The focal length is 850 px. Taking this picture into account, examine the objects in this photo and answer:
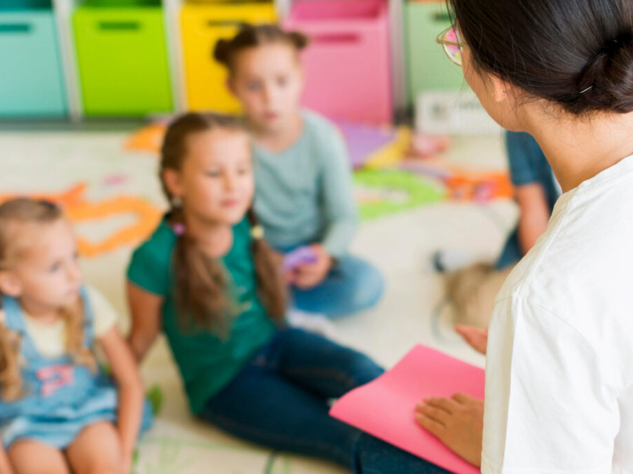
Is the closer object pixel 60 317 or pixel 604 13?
pixel 604 13

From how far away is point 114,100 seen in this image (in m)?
3.00

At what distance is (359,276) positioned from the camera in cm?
178

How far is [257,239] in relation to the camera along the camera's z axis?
1.49m

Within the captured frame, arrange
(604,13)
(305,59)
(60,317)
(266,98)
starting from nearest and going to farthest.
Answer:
1. (604,13)
2. (60,317)
3. (266,98)
4. (305,59)

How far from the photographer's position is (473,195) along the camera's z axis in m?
2.28

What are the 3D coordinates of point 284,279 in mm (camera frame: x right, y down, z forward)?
(-58, 76, 1525)

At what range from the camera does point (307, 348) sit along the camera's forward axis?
4.78ft

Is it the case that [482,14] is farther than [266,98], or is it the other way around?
[266,98]

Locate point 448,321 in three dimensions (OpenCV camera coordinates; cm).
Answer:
(27, 17, 174)

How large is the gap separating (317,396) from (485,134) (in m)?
1.47

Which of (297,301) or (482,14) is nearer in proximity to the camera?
(482,14)

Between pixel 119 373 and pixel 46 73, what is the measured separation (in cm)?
190

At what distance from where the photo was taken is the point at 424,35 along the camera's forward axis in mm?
2825

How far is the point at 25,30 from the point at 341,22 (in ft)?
3.66

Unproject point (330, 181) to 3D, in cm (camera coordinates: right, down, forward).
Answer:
(3, -12, 177)

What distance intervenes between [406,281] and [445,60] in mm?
1160

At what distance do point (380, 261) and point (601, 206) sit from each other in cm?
125

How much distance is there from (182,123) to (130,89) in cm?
167

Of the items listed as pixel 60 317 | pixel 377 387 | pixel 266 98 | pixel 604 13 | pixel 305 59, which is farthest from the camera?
pixel 305 59

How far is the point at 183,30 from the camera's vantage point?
9.34ft

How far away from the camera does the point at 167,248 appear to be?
1.41 metres

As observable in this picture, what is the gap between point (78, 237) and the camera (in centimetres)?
214
